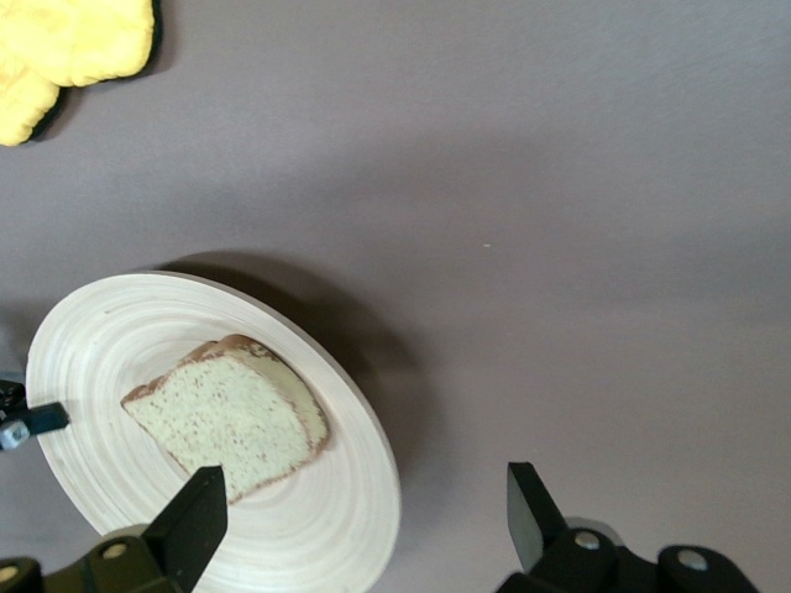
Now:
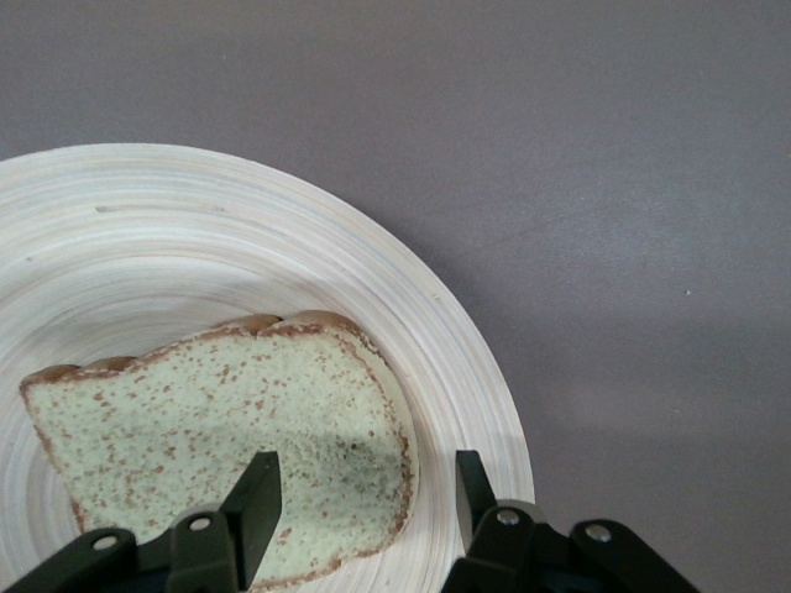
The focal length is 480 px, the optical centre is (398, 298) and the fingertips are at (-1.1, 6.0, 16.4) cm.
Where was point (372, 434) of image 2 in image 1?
[275, 402]
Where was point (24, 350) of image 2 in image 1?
[119, 383]
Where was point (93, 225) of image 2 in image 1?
[108, 320]
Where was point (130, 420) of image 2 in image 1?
[171, 412]
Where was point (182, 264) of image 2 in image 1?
[158, 326]
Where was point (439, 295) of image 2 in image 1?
[273, 315]
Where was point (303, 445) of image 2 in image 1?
[248, 412]
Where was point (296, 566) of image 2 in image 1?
[276, 471]
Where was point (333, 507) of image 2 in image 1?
[277, 441]
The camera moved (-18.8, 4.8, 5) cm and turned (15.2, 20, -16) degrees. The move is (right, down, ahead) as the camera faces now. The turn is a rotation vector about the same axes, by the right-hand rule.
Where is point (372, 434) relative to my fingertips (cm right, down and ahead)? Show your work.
In image 1: (275, 402)
Lens distortion: small
Without the rotation = (275, 402) rotated by (-15.2, -20, 16) degrees = (-9, 503)
Disparity in x = -9 - 372 = -381 px
Pixels from centre = -9 - 398 = -407 px
Depth = (focal length * move right - pixels from centre * move ahead) / disparity = (480 * (-18.8) - (-407) * 5) / (-381) = (-9024 - (-2035)) / (-381) = -6989 / (-381) = 18.3 cm
Right of the camera = (x - centre x) * depth / focal length = (372 - 398) * 18.3 / 480 = -1.0 cm
Down from the camera = (y - centre y) * depth / focal length = (434 - 298) * 18.3 / 480 = 5.2 cm
From the fingertips = (right, down, depth) - fingertips = (-1.0, 5.2, 18.3) - (-1.1, 6.0, 16.4) = (0.1, -0.8, 1.9) cm
Would closing now pinch that exact spot? no
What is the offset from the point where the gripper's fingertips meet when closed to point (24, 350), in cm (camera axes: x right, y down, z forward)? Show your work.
In image 1: (119, 383)
Lens distortion: small
Without the rotation = (119, 383) rotated by (-15.2, -20, 16) degrees = (-261, 431)
Disparity in x = -261 - 24 = -285 px
Pixels from centre = -261 - 398 = -659 px
Depth = (focal length * move right - pixels from centre * move ahead) / disparity = (480 * (-18.8) - (-659) * 5) / (-285) = (-9024 - (-3295)) / (-285) = -5729 / (-285) = 20.1 cm
Right of the camera ≈ -15.9 cm
Down from the camera ≈ 2.2 cm
From the fingertips = (right, down, depth) - fingertips = (-15.9, 2.2, 20.1) - (-1.1, 6.0, 16.4) = (-14.8, -3.8, 3.7) cm
Would closing now pinch that exact spot? no
